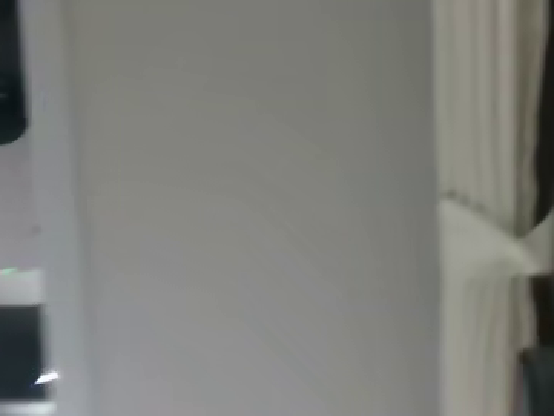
(1) Along the viewing direction, how far away is pixel (135, 95)?
A: 4.5 ft
B: 14.4 ft
C: 2.5 ft
D: 8.0 ft
Solution: A: 4.5 ft
(2) Along the viewing direction, how far away is pixel (118, 323)?
A: 15.2 ft
B: 4.7 ft
C: 8.4 ft
Solution: B: 4.7 ft
(3) Along the viewing direction, how far away is pixel (316, 65)?
A: 4.4 ft
B: 7.8 ft
C: 24.4 ft
D: 13.8 ft
Solution: A: 4.4 ft
(4) Along the viewing direction, how far away is pixel (468, 261)?
A: 7.2 ft
B: 1.4 ft
C: 2.4 ft
D: 4.1 ft
Solution: D: 4.1 ft
